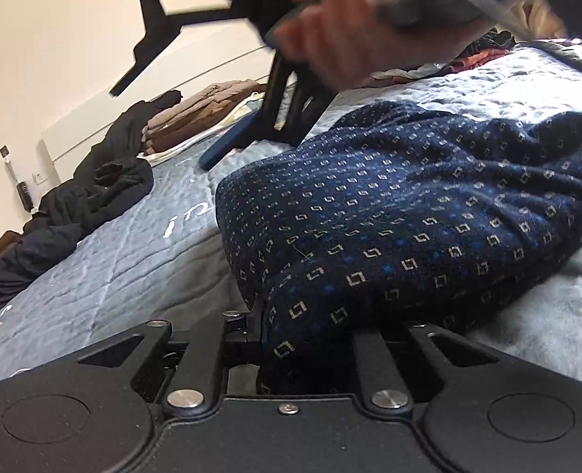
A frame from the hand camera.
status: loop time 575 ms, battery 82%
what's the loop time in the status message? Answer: 575 ms
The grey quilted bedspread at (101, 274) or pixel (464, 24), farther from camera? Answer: The grey quilted bedspread at (101, 274), it's more distant.
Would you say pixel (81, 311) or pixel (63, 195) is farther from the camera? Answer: The more distant is pixel (63, 195).
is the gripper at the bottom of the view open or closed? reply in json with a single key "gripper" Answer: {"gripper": "closed"}
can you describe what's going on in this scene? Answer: a gripper is holding part of a navy patterned cloth above a bed with a grey quilted cover. a hand and another black device are blurry near the top, and there are dark and brown clothes piled up further back on the bed.
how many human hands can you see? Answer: just one
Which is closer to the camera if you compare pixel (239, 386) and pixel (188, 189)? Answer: Pixel (239, 386), by the look of it.
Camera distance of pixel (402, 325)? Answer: Somewhere near 9.8 centimetres.
